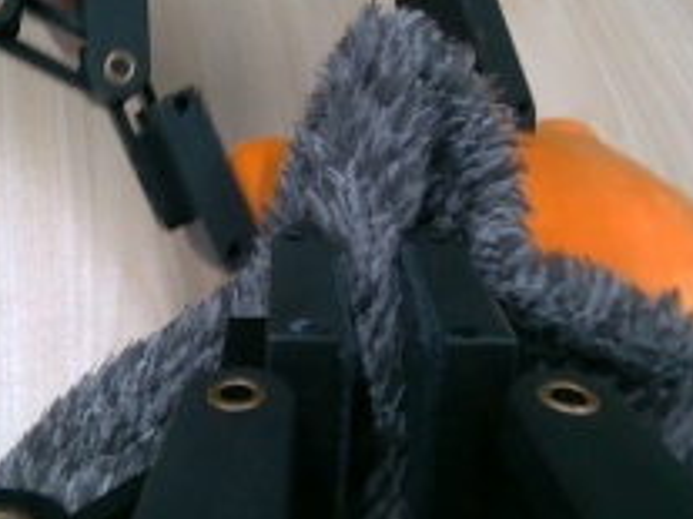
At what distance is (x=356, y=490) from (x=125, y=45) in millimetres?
79

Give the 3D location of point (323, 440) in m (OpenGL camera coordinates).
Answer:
(-0.002, -0.017, -0.071)

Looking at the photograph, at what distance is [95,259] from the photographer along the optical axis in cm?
22.9

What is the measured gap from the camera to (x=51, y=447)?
0.297 feet

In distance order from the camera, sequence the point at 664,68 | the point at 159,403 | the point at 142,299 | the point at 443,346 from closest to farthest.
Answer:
the point at 443,346 < the point at 159,403 < the point at 142,299 < the point at 664,68

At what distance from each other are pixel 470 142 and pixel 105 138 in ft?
0.627

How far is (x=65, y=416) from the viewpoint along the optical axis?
92 millimetres

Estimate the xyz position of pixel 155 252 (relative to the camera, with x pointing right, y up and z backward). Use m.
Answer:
(-0.062, 0.002, -0.233)

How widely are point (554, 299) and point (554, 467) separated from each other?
0.095 feet

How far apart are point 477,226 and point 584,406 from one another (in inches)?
1.07

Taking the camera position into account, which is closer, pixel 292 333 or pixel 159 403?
pixel 292 333

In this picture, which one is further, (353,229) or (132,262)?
(132,262)

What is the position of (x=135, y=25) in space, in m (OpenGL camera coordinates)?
(-0.035, 0.039, -0.116)

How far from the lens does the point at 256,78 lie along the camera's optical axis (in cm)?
27.2

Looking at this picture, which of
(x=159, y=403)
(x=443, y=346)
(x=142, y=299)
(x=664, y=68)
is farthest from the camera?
(x=664, y=68)

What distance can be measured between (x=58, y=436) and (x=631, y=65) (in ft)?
0.920

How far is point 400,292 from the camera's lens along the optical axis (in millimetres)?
81

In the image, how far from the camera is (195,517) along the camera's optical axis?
0.052m

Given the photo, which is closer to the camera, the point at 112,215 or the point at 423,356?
the point at 423,356

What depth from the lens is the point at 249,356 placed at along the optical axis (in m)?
0.079

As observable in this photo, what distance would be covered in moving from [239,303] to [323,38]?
0.215m

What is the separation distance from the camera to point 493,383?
0.069 meters

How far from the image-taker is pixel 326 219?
84 millimetres
